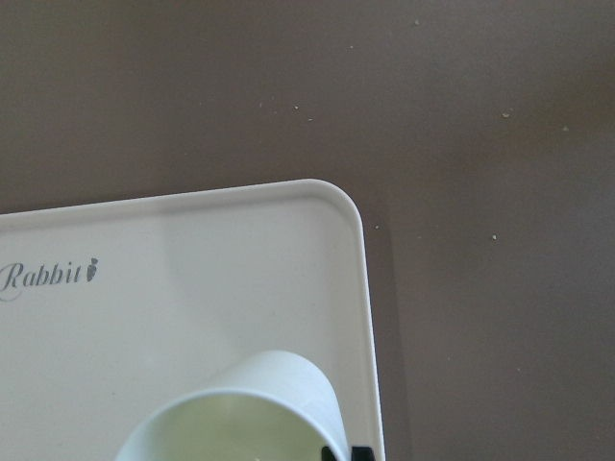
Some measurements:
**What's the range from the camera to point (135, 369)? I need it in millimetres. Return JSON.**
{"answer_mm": 309}

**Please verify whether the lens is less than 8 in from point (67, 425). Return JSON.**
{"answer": false}

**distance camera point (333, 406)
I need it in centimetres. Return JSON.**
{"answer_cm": 25}

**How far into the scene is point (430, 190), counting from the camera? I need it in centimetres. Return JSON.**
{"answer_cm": 28}

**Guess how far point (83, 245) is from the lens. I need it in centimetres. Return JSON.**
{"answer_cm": 32}

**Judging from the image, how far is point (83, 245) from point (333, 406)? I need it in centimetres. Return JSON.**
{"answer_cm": 21}

